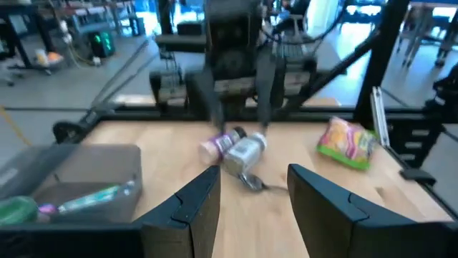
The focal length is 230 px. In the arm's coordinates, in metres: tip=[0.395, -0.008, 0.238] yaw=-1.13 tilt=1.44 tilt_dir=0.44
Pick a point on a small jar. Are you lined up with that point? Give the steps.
Small jar: pixel (215, 147)
Going straight down, the gripper lands: below the image
Offset right in the image: about -0.039 m
Offset up in the image: about 0.311 m
Image right, in the arm's axes = (cos(yaw), sin(yaw)) = (cos(-1.13), sin(-1.13)) = (0.427, -0.904)
Image up, in the arm's axes = (-sin(yaw), cos(yaw)) = (0.904, 0.427)
Move = offset right * image right + offset up * image up = -0.039 * (0.427, -0.904) + 0.311 * (0.904, 0.427) = (0.264, 0.168) m
New position = tip + move = (0.395, -0.008) + (0.264, 0.168) = (0.659, 0.160) m
Length of the move = sqrt(0.264^2 + 0.168^2) = 0.313 m
Lined up (within 0.02 m)? 0.313 >= 0.02, so no
